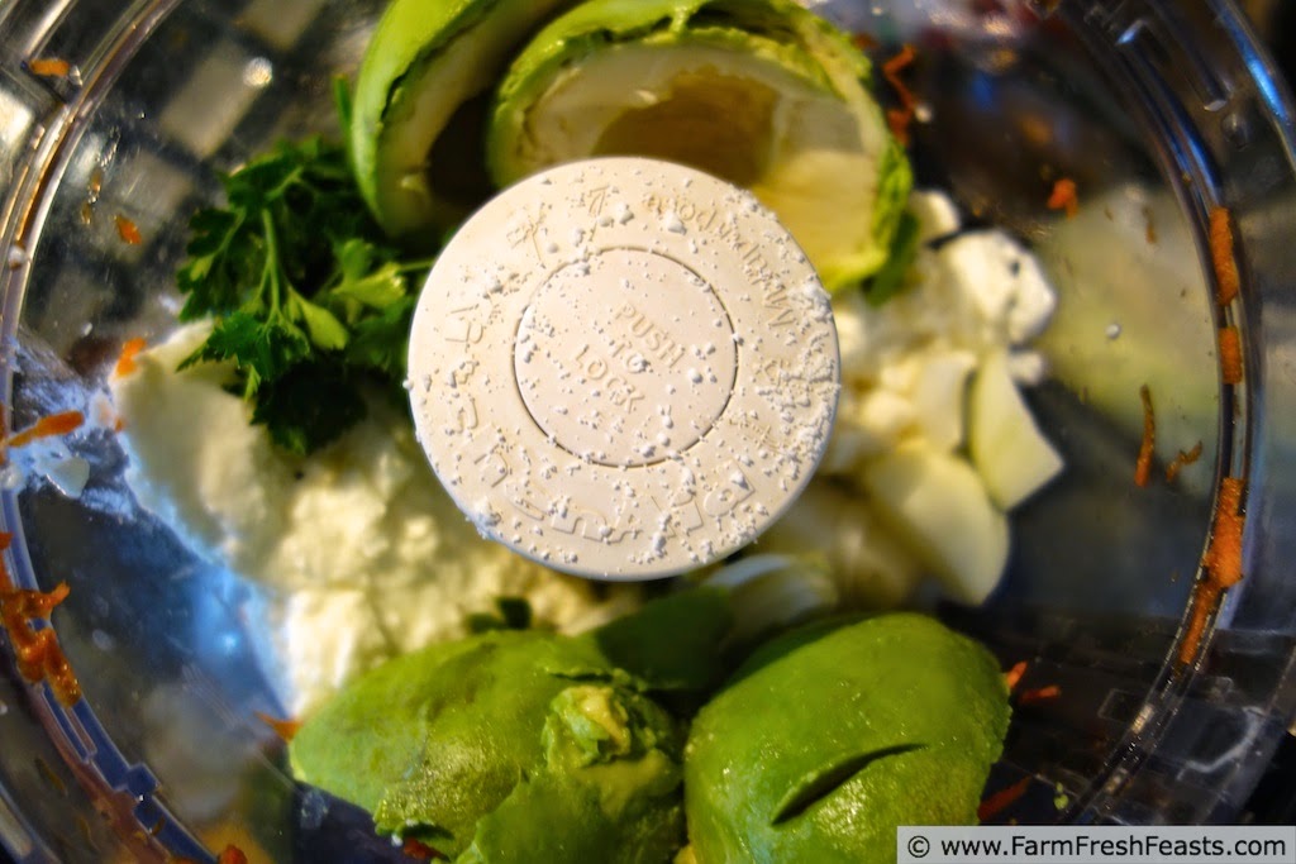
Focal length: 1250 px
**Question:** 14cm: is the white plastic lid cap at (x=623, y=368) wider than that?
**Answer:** no

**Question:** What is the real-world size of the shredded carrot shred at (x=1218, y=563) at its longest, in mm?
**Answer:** roughly 35mm

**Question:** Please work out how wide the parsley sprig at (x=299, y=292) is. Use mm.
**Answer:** roughly 54mm

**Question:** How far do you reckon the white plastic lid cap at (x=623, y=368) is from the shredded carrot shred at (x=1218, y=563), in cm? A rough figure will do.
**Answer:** roughly 12cm

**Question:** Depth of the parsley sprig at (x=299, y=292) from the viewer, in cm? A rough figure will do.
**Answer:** roughly 23cm

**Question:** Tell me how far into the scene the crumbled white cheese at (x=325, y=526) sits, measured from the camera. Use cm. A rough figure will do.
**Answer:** roughly 23cm

